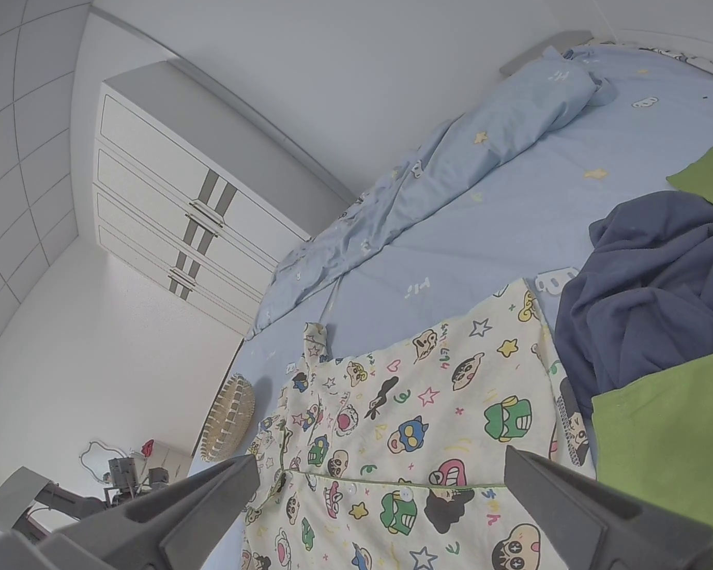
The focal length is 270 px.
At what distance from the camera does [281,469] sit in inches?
15.49

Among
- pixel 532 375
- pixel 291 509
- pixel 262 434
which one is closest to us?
pixel 532 375

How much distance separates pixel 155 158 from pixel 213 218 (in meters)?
0.484

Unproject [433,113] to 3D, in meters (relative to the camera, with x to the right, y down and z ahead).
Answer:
(0.396, -0.946, 1.318)

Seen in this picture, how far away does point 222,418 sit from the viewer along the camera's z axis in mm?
761

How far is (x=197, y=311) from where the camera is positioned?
2.362 meters

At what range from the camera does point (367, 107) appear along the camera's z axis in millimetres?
1385

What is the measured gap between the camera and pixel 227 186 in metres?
1.331

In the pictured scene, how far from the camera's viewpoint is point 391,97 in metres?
1.315

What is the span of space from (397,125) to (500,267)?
140.1 cm

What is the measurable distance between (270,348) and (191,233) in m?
1.179

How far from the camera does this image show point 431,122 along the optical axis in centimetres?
134.9

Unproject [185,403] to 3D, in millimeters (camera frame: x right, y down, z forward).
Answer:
(-1848, 1190, 2410)

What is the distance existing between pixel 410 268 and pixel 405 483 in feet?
1.229

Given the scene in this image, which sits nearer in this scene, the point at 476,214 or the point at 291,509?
the point at 291,509

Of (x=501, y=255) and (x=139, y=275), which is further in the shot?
(x=139, y=275)

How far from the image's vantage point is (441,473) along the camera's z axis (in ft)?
0.681

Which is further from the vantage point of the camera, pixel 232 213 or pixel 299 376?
pixel 232 213

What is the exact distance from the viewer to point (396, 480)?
23.5cm

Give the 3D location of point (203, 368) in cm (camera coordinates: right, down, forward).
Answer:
(-157.5, 80.3, 244.1)

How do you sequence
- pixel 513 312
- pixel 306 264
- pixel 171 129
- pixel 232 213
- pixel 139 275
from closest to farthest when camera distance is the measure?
1. pixel 513 312
2. pixel 306 264
3. pixel 171 129
4. pixel 232 213
5. pixel 139 275

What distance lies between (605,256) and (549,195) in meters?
0.187

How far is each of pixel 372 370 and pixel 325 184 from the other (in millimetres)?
1614
